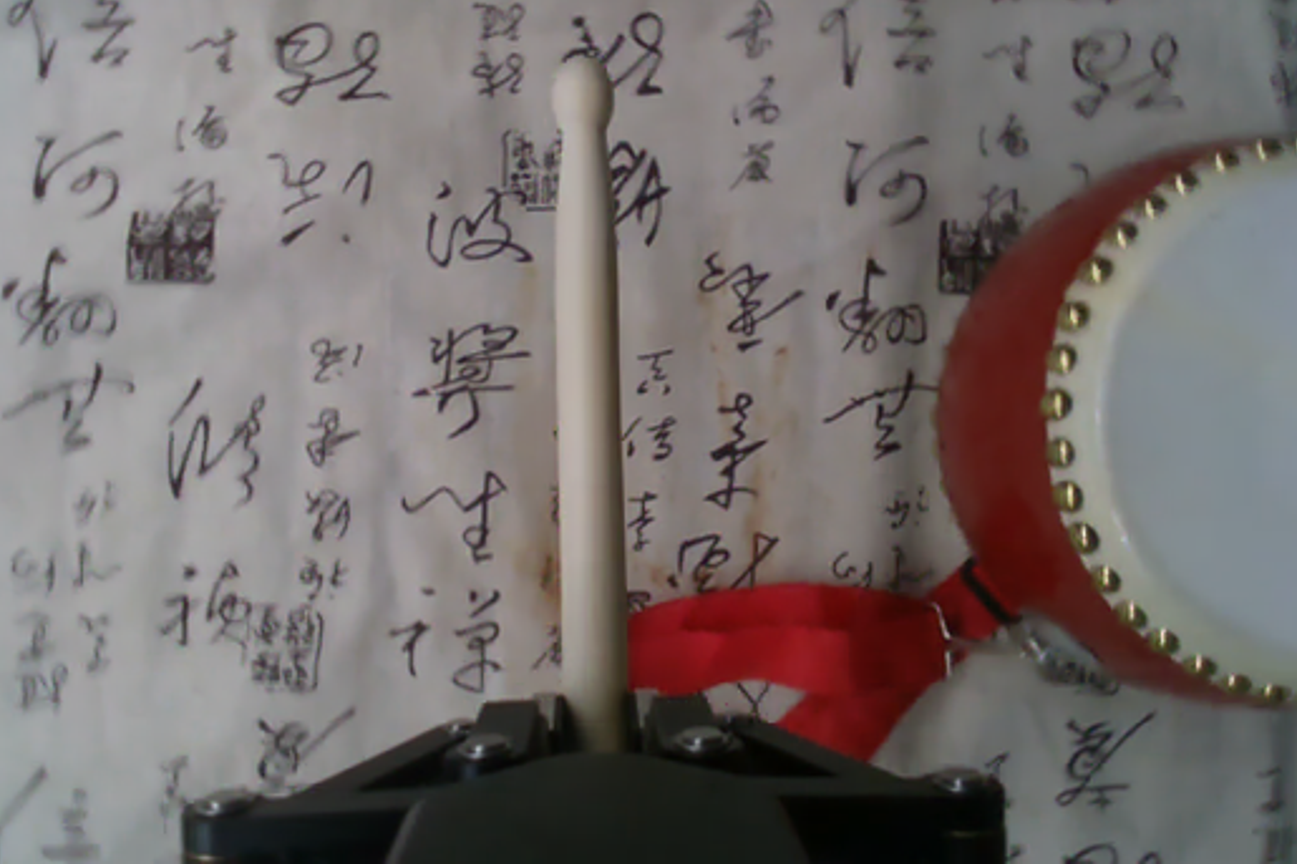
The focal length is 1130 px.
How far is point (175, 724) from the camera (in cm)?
41.7
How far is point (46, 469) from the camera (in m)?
0.421
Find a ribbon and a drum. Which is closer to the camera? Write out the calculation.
Ribbon: at (812, 651), depth ~ 41.2 cm
Drum: at (1212, 411), depth ~ 32.5 cm
Compare the depths: 32.5 < 41.2
Closer: drum
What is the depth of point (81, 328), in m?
0.420
